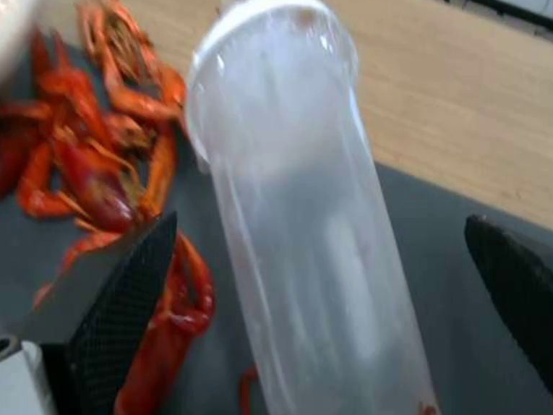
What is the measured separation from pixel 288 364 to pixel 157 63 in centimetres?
19.2

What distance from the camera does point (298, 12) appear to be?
5.73 inches

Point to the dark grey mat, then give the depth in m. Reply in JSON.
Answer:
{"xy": [448, 292], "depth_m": 0.195}

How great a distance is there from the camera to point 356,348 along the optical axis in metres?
0.113

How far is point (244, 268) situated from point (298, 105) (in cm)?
5.4

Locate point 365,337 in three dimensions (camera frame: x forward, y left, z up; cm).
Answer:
(11.4, -2.9, -3.2)

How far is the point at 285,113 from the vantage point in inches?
5.58

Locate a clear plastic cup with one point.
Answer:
(303, 234)

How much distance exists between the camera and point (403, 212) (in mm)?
221

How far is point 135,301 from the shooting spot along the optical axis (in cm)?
9.5

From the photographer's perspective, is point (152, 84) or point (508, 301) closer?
point (508, 301)

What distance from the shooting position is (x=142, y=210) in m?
0.174

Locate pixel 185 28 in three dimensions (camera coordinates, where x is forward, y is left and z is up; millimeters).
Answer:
(291, 75, 111)

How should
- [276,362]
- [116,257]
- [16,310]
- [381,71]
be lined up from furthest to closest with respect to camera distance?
[381,71] → [16,310] → [276,362] → [116,257]

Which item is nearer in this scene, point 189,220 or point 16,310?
point 16,310

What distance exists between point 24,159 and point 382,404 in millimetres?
190

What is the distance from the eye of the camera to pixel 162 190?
7.43 inches

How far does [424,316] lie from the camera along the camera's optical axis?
0.610 ft

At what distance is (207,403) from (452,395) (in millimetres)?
116
